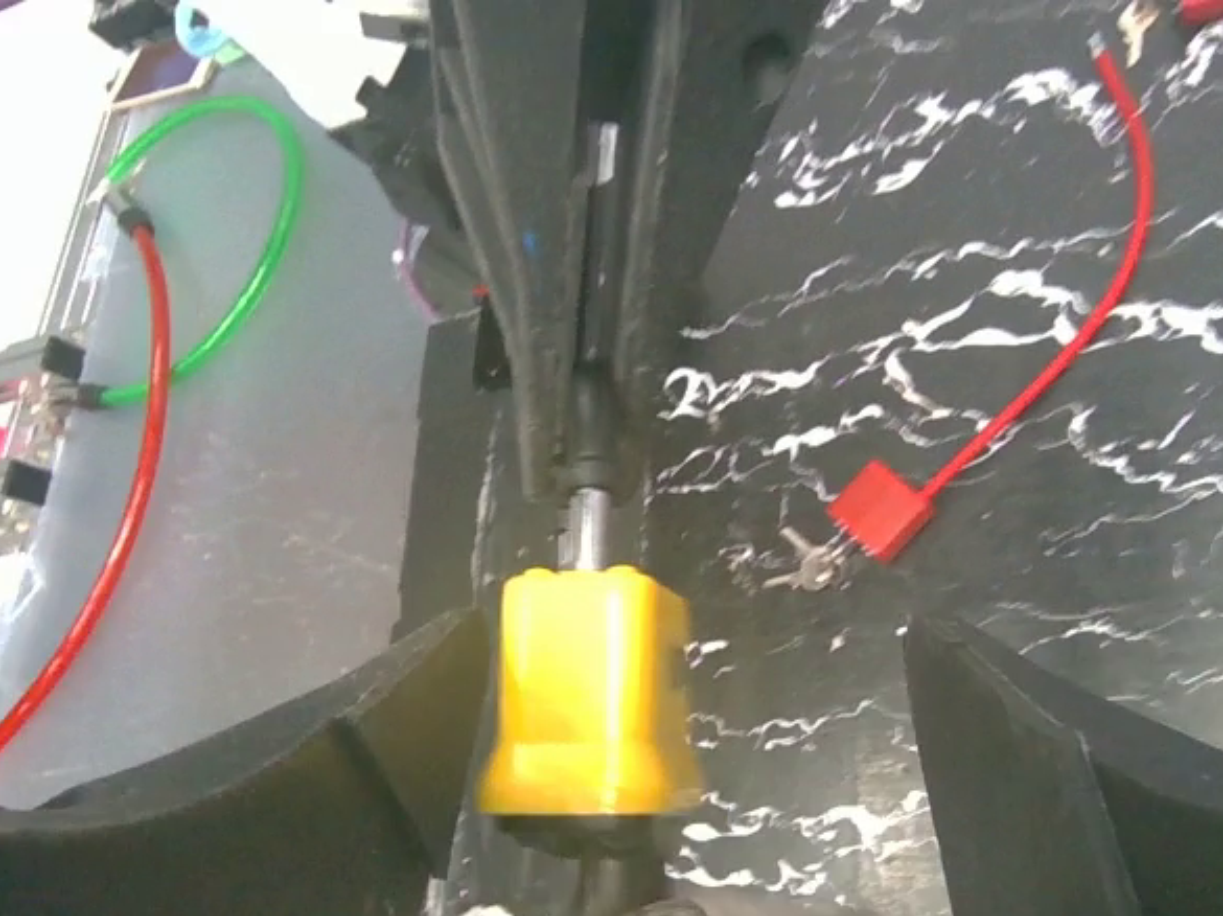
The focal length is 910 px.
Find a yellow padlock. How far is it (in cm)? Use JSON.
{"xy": [592, 753], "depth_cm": 12.1}
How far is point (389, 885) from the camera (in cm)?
10.3
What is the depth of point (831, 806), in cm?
36.7
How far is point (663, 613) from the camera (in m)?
0.136
